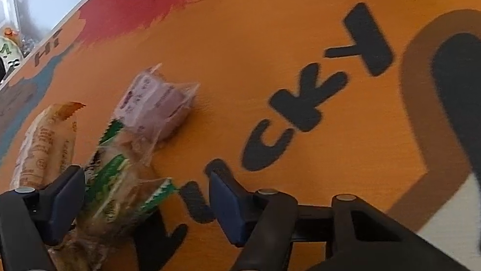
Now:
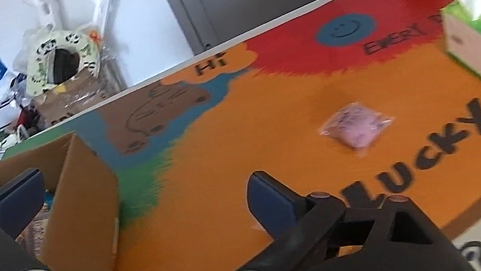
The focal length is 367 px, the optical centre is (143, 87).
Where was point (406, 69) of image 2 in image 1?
out of view
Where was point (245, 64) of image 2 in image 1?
[72, 38]
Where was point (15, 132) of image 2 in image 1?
out of view
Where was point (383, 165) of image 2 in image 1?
[190, 167]
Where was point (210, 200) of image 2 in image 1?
hidden
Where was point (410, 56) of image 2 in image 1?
out of view
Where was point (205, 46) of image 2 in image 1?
hidden
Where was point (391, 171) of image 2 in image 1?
[202, 176]
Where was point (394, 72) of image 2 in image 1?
out of view
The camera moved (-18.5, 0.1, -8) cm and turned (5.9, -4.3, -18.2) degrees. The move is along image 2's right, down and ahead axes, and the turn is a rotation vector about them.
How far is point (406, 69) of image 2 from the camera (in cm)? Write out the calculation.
Match in image 1: out of view, so can't triangulate
Depth ≈ 33.1 cm
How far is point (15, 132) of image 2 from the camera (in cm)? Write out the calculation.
Match in image 1: out of view, so can't triangulate
Depth ≈ 188.3 cm
